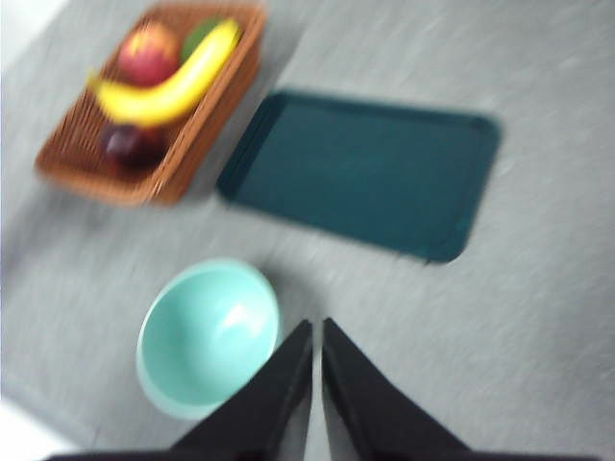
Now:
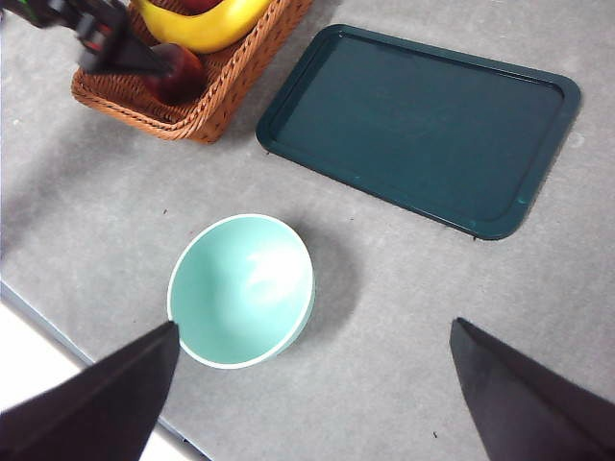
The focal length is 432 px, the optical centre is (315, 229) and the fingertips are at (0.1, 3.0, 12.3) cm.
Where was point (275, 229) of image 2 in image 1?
[239, 276]
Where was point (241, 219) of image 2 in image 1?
[206, 271]
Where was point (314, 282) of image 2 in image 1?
[281, 323]
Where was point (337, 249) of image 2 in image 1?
[302, 288]
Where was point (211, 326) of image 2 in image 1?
[184, 375]
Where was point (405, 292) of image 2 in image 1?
[369, 322]
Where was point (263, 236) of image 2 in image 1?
[229, 285]
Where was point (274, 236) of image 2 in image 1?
[239, 284]
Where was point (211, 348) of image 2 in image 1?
[186, 395]
